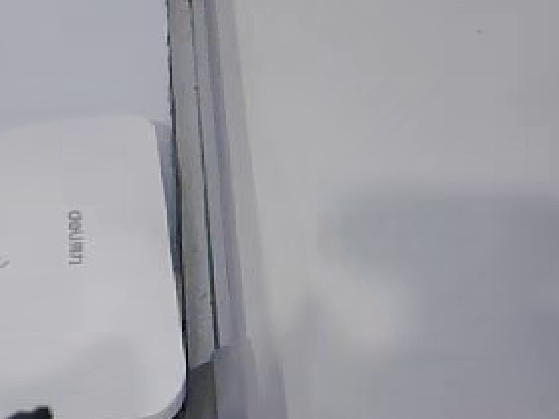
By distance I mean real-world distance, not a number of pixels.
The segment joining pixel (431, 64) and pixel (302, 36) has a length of six centimetres.
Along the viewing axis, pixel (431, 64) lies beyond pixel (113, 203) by nine centimetres.
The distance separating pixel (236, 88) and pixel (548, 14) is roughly sixteen centimetres.
